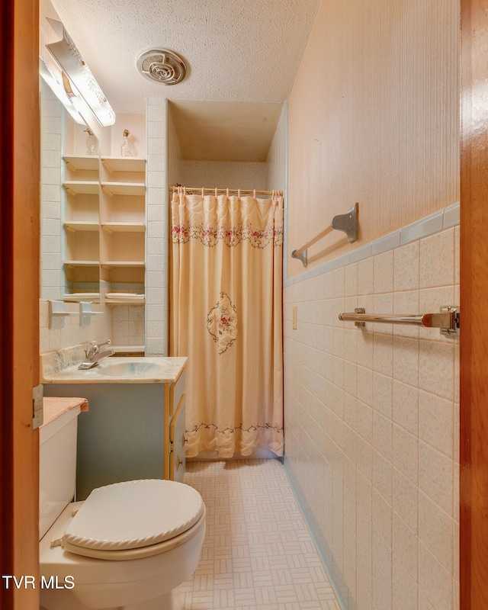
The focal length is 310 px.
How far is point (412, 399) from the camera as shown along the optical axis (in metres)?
0.71

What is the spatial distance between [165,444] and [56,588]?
1.80 ft

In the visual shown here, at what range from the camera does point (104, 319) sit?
81.1 inches

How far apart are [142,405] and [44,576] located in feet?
1.95

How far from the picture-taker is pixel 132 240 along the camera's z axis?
2.22 m

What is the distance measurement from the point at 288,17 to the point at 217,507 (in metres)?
2.56

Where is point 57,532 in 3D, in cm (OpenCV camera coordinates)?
(-57, 70, 94)

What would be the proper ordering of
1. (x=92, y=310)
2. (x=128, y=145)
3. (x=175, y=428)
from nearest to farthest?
(x=175, y=428), (x=92, y=310), (x=128, y=145)

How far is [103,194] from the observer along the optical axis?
2010 millimetres

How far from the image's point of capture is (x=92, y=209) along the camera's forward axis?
5.88ft

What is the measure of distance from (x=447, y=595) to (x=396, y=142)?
1006 mm

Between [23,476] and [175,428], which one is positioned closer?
[23,476]

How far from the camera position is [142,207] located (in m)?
2.23

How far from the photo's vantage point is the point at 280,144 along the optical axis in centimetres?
221

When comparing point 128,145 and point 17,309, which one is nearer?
point 17,309

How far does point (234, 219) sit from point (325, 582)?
2037 mm

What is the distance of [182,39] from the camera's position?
1.63 meters

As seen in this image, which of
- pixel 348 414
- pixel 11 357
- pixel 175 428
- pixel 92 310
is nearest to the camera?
pixel 11 357

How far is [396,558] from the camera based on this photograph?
76 centimetres

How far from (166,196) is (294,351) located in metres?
1.37

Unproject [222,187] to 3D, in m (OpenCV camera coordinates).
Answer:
(-0.20, -1.09, 2.83)

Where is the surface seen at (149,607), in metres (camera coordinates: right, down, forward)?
(-0.28, 0.91, 0.92)

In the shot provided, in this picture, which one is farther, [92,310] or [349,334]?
[92,310]
